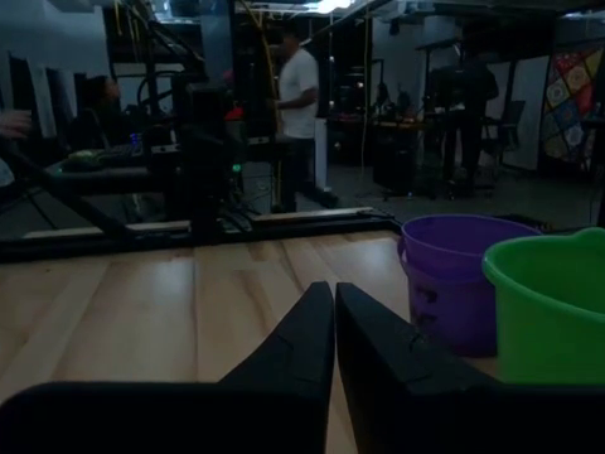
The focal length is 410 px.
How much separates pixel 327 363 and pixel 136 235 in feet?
2.442

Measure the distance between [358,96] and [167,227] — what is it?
16.045 feet

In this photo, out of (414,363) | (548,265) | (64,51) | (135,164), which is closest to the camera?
(414,363)

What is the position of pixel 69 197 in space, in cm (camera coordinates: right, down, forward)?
(-38.8, -4.9, 67.9)

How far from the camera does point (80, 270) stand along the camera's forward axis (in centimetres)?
64.5

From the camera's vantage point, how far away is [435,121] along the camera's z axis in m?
4.948

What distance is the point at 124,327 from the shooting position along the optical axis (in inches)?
18.71

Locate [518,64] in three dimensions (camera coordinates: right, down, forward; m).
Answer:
(2.820, -2.112, 5.380)

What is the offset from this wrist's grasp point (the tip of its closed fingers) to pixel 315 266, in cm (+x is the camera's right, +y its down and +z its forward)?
(1.2, 4.3, 54.0)

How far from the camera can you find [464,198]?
461.4 centimetres

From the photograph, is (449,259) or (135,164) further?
(135,164)

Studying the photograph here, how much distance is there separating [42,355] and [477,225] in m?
0.501

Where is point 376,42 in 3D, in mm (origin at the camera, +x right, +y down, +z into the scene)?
(931, -2331, 5210)

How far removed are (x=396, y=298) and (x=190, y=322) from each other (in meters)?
0.264

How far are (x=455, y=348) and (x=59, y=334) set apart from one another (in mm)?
430

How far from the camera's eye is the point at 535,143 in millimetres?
5496

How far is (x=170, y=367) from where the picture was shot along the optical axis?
400 mm

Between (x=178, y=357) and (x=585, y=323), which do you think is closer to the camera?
(x=585, y=323)

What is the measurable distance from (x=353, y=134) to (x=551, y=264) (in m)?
5.286

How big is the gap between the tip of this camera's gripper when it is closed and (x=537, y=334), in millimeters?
210

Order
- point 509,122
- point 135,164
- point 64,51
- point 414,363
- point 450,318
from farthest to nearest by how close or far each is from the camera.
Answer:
point 509,122 → point 64,51 → point 135,164 → point 450,318 → point 414,363

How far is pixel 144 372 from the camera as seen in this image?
0.393 metres

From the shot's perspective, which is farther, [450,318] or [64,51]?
[64,51]

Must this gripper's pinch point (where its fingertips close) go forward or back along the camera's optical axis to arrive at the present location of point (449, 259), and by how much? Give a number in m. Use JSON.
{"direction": "forward", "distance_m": 0.272}

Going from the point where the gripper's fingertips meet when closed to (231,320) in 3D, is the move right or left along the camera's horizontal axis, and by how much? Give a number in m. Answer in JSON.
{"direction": "left", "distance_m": 0.094}

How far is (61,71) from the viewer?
4650 millimetres

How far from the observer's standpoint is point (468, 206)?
430.4cm
